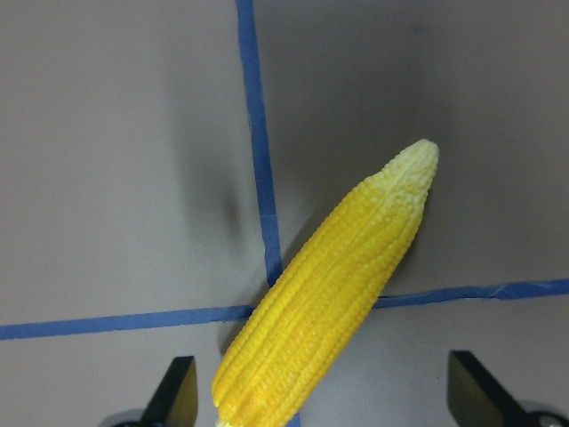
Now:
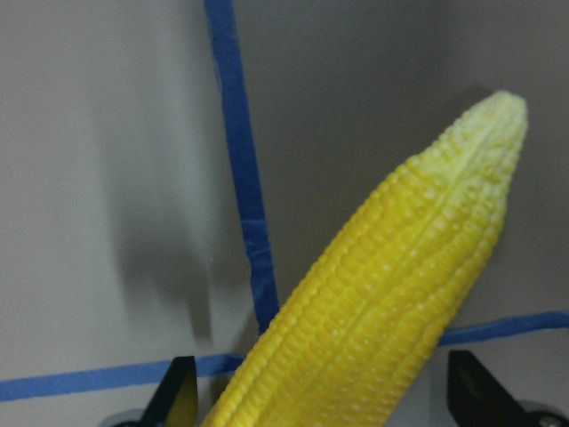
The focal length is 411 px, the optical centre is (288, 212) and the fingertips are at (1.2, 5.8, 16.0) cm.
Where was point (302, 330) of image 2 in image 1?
[296, 281]
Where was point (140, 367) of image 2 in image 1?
[188, 312]
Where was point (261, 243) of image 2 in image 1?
[273, 230]
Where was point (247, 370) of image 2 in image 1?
[261, 308]
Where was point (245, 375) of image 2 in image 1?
[259, 311]
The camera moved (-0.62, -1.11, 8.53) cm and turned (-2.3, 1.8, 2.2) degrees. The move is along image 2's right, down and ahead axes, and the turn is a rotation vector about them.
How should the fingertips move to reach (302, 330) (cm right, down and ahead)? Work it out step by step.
In image 1: (296, 281)
Lens distortion: small
Corrected for the turn = (296, 281) rotated by (2.3, -1.8, -2.2) degrees = (285, 264)
Disparity in y = 264 - 330 = -66 px
Pixels from centre = 264 - 212 = 52 px
Depth = (focal length * move down - pixels from centre * move ahead) / disparity = (411 * (-1.11) - 52 * 8.53) / (-66) = (-456.21 - 443.56) / (-66) = -899.77 / (-66) = 13.6 cm
Right of the camera = (x - centre x) * depth / focal length = (302 - 288) * 13.6 / 411 = 0.5 cm
Down from the camera = (y - centre y) * depth / focal length = (330 - 212) * 13.6 / 411 = 3.9 cm
From the fingertips = (right, down, depth) - fingertips = (0.5, 3.9, 13.6) - (1.2, 5.8, 16.0) = (-0.7, -1.9, -2.4) cm
Between the fingers? no
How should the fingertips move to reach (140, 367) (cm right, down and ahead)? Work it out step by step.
In image 1: (188, 312)
Lens distortion: small
Corrected for the turn = (188, 312) rotated by (2.3, -1.8, -2.2) degrees = (179, 299)
Disparity in y = 299 - 367 = -68 px
Pixels from centre = 299 - 212 = 87 px
Depth = (focal length * move down - pixels from centre * move ahead) / disparity = (411 * (-1.11) - 87 * 8.53) / (-68) = (-456.21 - 742.11) / (-68) = -1198.32 / (-68) = 17.6 cm
Right of the camera = (x - centre x) * depth / focal length = (140 - 288) * 17.6 / 411 = -6.3 cm
Down from the camera = (y - centre y) * depth / focal length = (367 - 212) * 17.6 / 411 = 6.6 cm
From the fingertips = (right, down, depth) - fingertips = (-6.3, 6.6, 17.6) - (1.2, 5.8, 16.0) = (-7.5, 0.8, 1.6) cm
Between the fingers? no
